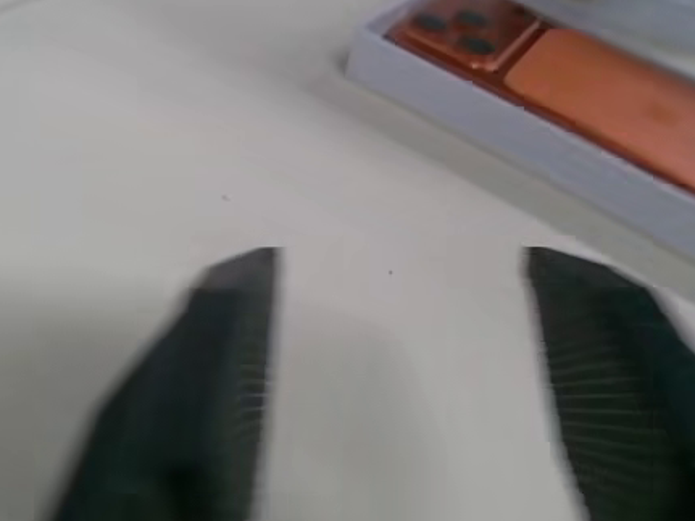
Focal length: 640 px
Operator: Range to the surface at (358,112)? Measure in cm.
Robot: Approximately 21.9 centimeters.
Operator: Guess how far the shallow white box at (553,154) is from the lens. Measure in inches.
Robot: Approximately 8.3 inches.
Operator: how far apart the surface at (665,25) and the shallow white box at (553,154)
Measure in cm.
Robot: Approximately 15.0 centimeters.
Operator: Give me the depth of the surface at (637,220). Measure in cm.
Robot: Approximately 20.8 centimeters.
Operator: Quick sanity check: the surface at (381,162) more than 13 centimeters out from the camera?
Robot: Yes.
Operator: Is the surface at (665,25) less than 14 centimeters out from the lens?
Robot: No.
